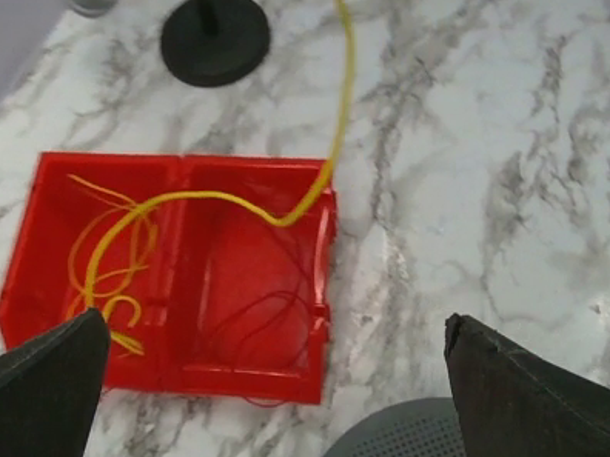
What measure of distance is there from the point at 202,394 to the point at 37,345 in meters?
0.343

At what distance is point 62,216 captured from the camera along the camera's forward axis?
0.508 m

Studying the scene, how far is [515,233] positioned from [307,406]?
0.228 m

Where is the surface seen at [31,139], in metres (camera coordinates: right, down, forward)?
(-0.270, -0.088, 0.596)

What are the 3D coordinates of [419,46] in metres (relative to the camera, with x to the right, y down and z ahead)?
(0.113, -0.179, 0.604)

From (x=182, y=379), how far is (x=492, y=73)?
40.1 cm

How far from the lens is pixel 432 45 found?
0.604 m

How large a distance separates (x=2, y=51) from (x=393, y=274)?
0.449 m

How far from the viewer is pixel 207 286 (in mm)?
511

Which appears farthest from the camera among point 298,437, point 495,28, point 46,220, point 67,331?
point 495,28

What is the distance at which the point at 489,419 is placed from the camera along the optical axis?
0.387 feet

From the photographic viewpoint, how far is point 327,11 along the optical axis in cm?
63.3

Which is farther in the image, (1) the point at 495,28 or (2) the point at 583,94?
(1) the point at 495,28

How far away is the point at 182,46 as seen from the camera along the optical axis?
1.989 ft

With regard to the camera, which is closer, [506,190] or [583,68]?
[506,190]

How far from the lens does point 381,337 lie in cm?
48.5

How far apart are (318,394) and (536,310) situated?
0.634 ft

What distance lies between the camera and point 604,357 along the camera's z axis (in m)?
0.465

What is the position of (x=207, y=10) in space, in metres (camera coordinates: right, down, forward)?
(-0.093, -0.208, 0.582)

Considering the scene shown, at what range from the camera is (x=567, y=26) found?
1.972 ft

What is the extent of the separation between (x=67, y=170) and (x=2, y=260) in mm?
123

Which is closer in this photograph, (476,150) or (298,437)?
(298,437)

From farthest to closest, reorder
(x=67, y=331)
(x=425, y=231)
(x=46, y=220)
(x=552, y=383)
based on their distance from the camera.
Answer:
(x=425, y=231)
(x=46, y=220)
(x=67, y=331)
(x=552, y=383)
